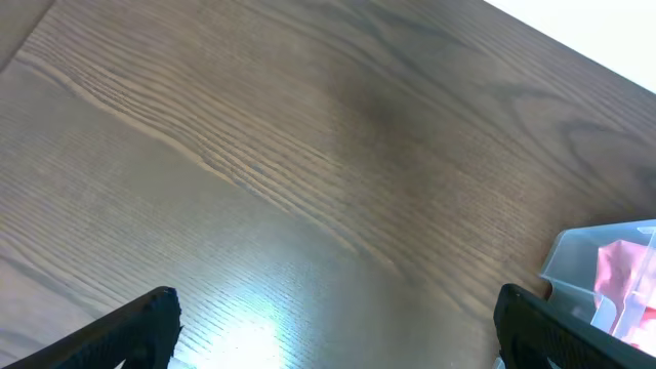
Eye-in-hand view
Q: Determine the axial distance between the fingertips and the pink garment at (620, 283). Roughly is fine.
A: 173 mm
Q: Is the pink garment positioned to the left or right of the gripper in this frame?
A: right
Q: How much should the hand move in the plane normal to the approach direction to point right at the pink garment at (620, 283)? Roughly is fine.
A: right: 281 mm, then down: 152 mm
